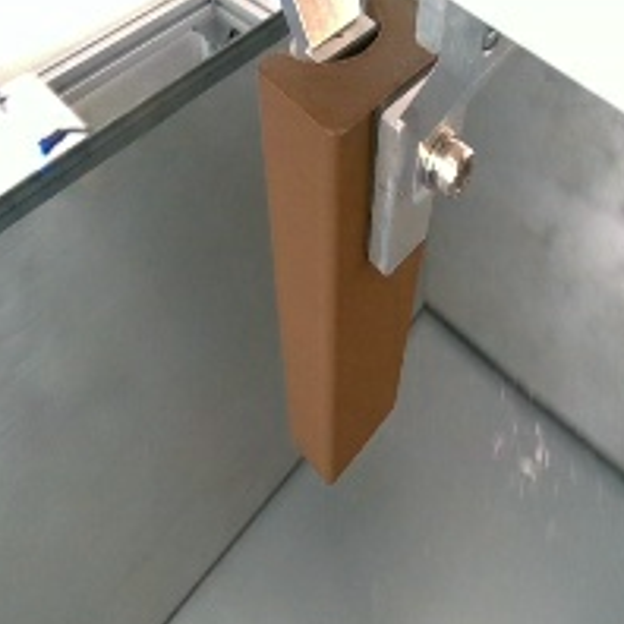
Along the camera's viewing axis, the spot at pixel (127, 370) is 319 millimetres out.
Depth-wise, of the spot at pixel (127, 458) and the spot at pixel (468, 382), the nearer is the spot at pixel (127, 458).
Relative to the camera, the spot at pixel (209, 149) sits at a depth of 346 millimetres.
